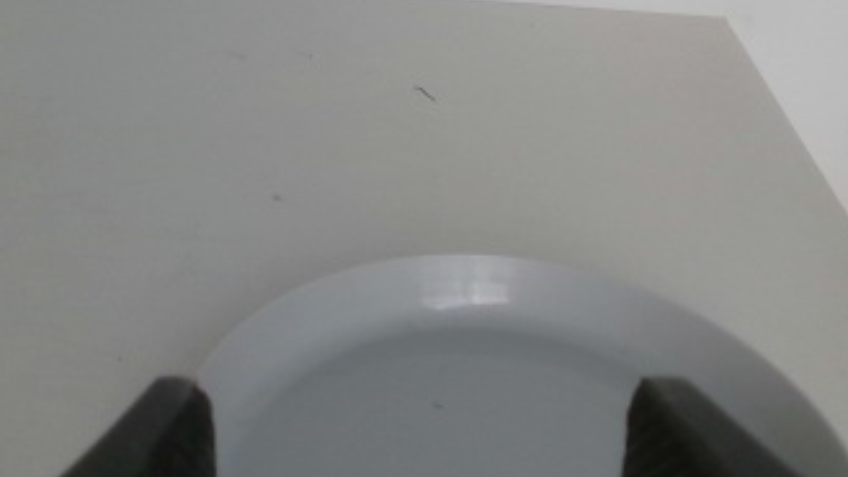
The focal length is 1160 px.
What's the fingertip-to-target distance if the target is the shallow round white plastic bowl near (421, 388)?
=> 244 mm
